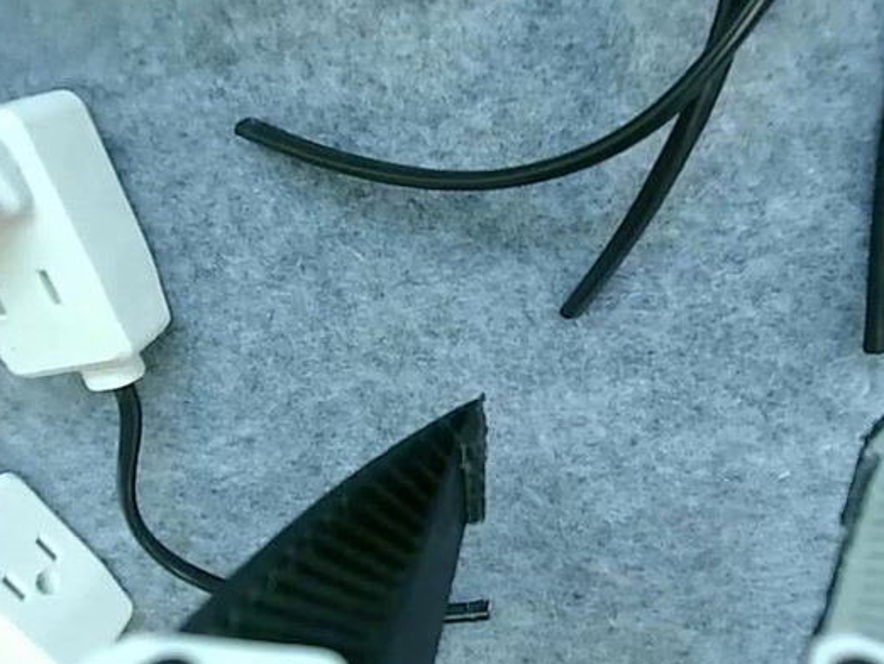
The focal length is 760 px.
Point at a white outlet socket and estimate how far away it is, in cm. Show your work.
Location: (58, 236)
Edges: (77, 95), (77, 373)
Apparent size = 373 − 95 = 278 px
Actual size ≈ 5.4 cm
Depth = focal length × actual size ÷ apparent size = 760 × 5.4 ÷ 278 = 14.8 cm
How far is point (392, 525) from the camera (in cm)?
10.2
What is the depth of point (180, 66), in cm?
14.8
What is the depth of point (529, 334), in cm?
16.3
